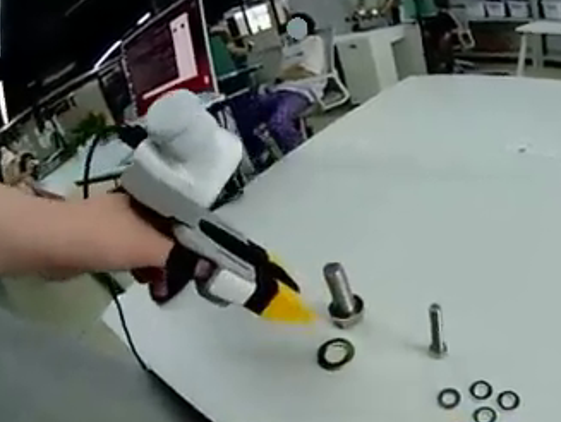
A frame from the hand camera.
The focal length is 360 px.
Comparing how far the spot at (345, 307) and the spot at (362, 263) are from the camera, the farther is the spot at (362, 263).
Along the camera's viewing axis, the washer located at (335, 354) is 12.4 inches out.
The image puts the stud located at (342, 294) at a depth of 12.8 inches.
